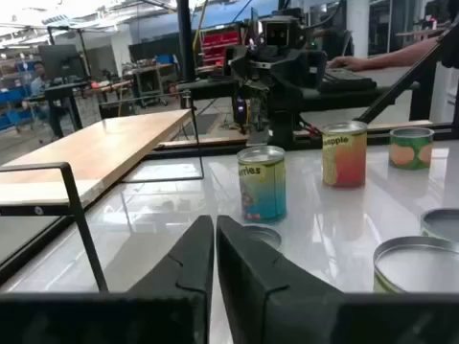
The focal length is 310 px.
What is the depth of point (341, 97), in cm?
98.5
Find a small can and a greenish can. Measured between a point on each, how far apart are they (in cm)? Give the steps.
Small can: at (261, 158), depth ~ 41.7 cm
Greenish can: at (411, 139), depth ~ 51.9 cm
Offset in the image plane ~ 28.2 cm
Depth offset = 51.9 - 41.7 = 10.2 cm
Straight-line distance = sqrt(offset in the image plane**2 + depth offset**2) = sqrt(28.2**2 + 10.2**2) = 30.0 cm
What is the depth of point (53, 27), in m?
4.611
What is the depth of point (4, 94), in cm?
495.9
